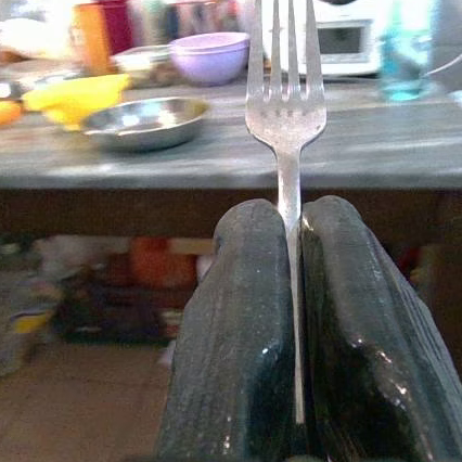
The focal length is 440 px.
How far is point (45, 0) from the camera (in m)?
1.034
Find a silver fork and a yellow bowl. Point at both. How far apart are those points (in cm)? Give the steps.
Silver fork: at (289, 119), depth ≈ 12.4 cm
Yellow bowl: at (66, 102), depth ≈ 56.3 cm
Offset in the image plane ≈ 27.1 cm
Depth offset = 56.3 − 12.4 = 43.9 cm
Total distance = √(offset in the image plane² + depth offset²) = √(27.1² + 43.9²) = 51.6 cm
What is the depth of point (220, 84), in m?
0.822
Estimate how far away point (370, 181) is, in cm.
42.4
